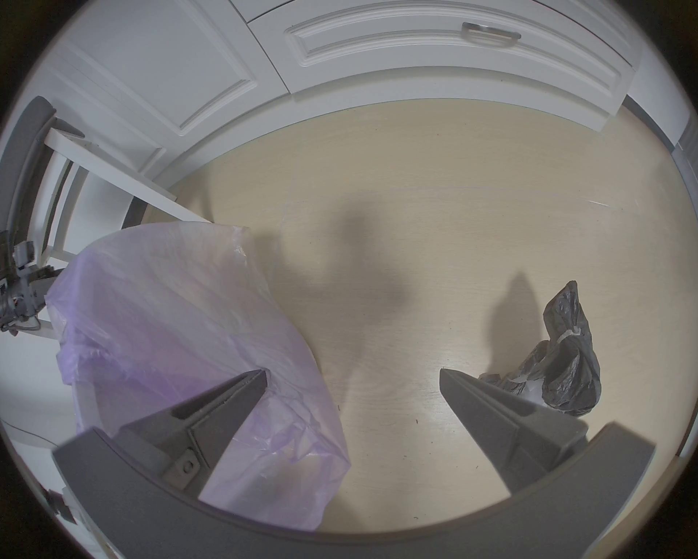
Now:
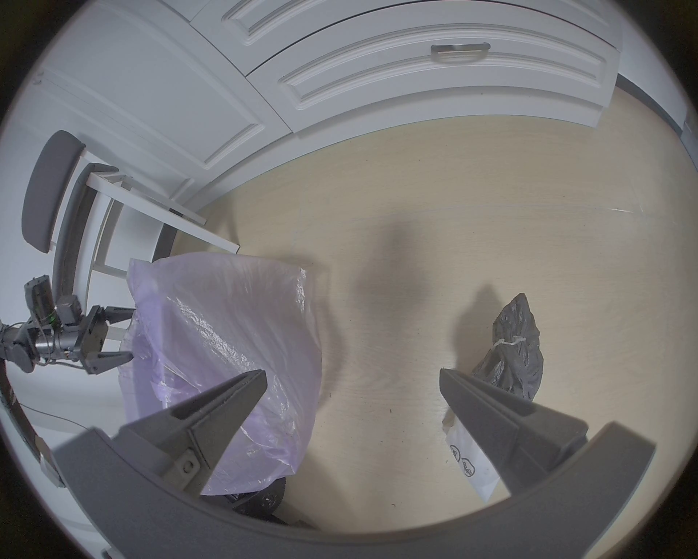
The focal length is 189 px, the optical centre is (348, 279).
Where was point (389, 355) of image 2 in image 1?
[415, 355]
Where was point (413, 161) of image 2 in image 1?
[430, 135]
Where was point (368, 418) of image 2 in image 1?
[388, 432]
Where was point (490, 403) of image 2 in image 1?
on the gripper
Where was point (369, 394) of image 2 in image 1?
[389, 404]
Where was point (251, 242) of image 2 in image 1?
[229, 219]
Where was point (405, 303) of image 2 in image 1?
[434, 292]
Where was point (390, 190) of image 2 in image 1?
[407, 162]
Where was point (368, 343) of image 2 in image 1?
[388, 342]
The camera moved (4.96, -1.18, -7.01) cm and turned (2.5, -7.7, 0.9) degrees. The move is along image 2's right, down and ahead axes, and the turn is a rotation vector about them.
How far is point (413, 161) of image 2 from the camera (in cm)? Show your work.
Match in image 1: (430, 135)
Lens distortion: too large to triangulate
Depth by eye ≈ 33.1 cm
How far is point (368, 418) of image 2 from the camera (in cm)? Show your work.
Match in image 1: (388, 432)
Lens distortion: too large to triangulate
Depth by eye ≈ 25.0 cm
